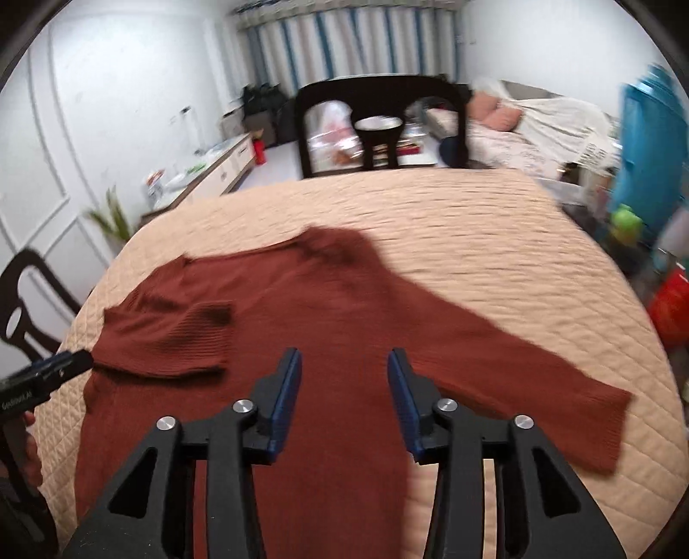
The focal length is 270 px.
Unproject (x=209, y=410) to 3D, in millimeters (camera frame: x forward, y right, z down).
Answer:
(174, -104, 95)

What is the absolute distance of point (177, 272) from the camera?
0.984 feet

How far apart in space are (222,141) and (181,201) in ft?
4.889

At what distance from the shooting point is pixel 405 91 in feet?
1.377

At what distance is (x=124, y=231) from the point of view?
46.62 inches

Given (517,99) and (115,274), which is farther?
(517,99)

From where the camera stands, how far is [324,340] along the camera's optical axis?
20.7cm

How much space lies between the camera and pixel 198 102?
189.8 cm

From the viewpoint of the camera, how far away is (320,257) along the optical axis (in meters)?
0.265

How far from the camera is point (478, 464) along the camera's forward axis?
0.158 ft

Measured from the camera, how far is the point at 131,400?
0.180 metres

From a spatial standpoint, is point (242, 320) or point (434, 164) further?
point (434, 164)

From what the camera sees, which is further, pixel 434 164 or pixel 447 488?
pixel 434 164

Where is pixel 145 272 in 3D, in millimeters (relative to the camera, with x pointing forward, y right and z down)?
(333, -308, -26)

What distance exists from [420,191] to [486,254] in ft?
0.520

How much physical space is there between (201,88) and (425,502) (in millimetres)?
3228

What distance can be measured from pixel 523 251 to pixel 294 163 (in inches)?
109.64

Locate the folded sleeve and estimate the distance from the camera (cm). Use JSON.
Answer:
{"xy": [172, 340], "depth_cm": 21.2}
